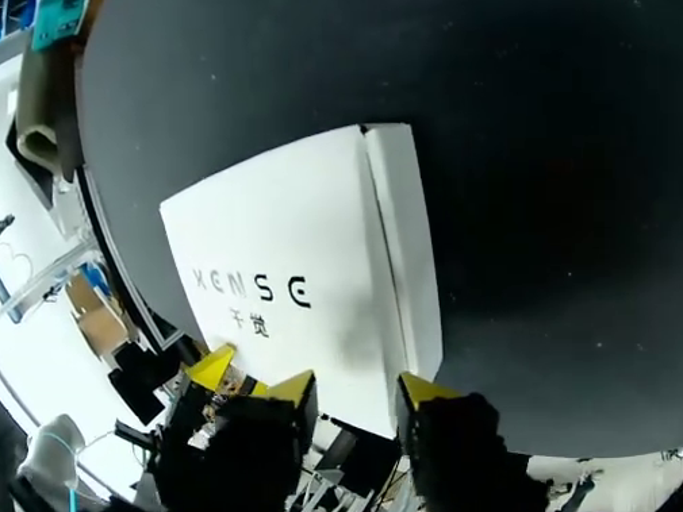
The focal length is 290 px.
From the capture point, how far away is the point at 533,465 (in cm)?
98.7

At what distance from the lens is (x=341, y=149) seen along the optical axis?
9.2 cm

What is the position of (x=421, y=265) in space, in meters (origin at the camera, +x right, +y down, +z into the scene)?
(0.035, 0.004, 0.122)

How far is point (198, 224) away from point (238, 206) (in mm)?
52

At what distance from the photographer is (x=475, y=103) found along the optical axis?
0.096m

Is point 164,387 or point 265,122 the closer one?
point 265,122

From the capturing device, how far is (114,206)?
426mm

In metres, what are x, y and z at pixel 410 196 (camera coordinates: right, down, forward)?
(0.028, -0.024, 0.110)

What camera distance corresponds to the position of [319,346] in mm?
133

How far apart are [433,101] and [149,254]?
0.455 metres

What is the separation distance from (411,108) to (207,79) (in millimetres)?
154

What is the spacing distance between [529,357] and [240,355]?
198 mm

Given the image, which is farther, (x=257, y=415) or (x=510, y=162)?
(x=510, y=162)

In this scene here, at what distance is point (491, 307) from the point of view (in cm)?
13.3

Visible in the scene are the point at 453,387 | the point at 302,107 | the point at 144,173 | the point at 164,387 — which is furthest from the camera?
the point at 164,387

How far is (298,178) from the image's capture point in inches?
4.17

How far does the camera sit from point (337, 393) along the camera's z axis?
142 millimetres

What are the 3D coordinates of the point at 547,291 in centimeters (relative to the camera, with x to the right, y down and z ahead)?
(10.1, 1.7, 11.2)

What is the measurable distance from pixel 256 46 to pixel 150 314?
1.392 m

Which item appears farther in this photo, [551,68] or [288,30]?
[288,30]

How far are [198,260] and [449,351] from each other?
178 mm

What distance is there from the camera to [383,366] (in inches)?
4.51

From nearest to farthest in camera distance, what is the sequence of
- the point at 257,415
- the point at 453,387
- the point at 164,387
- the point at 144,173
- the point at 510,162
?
the point at 257,415, the point at 510,162, the point at 453,387, the point at 144,173, the point at 164,387
